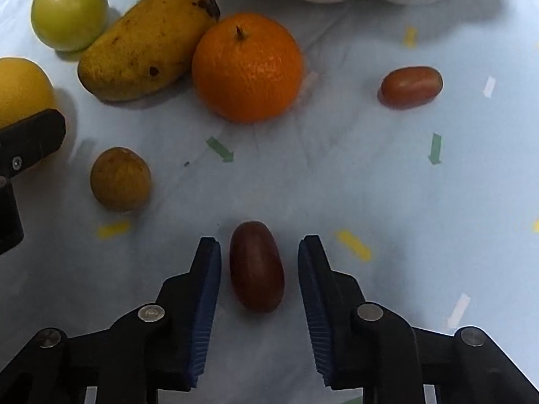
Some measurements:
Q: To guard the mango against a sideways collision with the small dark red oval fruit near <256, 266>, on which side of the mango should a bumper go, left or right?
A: right
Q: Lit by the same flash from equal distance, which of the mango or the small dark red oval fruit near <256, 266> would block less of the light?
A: the small dark red oval fruit
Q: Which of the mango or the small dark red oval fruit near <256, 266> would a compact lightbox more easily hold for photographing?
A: the small dark red oval fruit
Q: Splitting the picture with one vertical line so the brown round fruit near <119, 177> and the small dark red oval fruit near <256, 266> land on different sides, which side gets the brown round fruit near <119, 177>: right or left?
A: left
